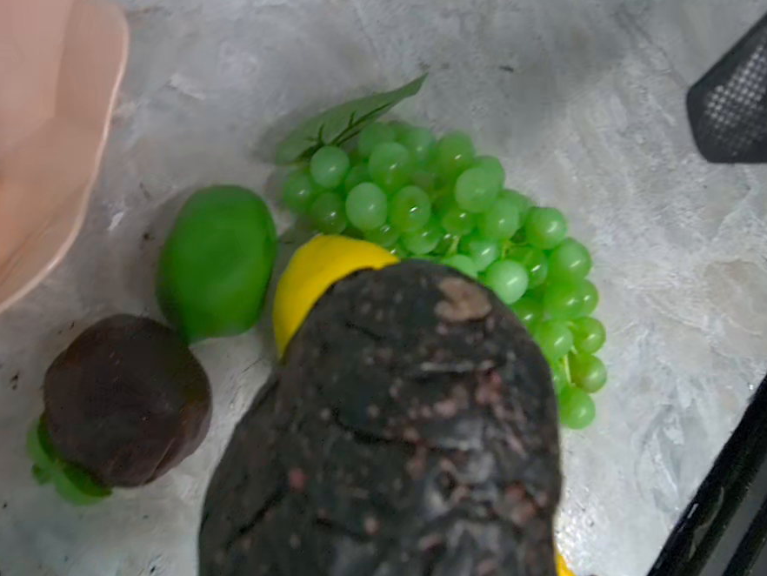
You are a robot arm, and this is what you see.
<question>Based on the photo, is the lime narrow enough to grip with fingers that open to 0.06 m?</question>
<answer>yes</answer>
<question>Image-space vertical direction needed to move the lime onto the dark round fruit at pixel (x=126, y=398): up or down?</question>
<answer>down</answer>
